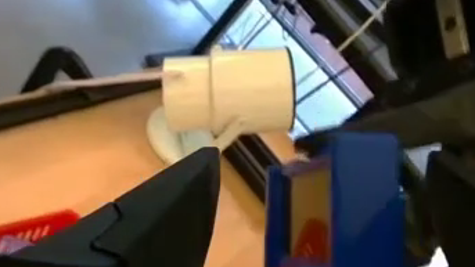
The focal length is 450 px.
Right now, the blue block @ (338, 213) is 0.018 m from the gripper tips.
